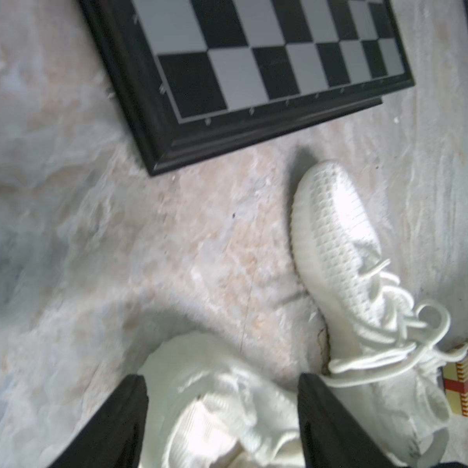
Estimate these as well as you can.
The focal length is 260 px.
Query: to point at the chessboard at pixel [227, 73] how must the gripper move in left right and up down
Result: right 4mm and up 100mm
Query: What advance is still needed to bring the fingertips level with the chessboard?
Result: 129mm
Query: side-to-side offset of the shoe at pixel [386, 358] from fingertips
Result: right 118mm
Query: how far forward must the claw go to be level with the shoe at pixel [386, 358]
Result: 69mm
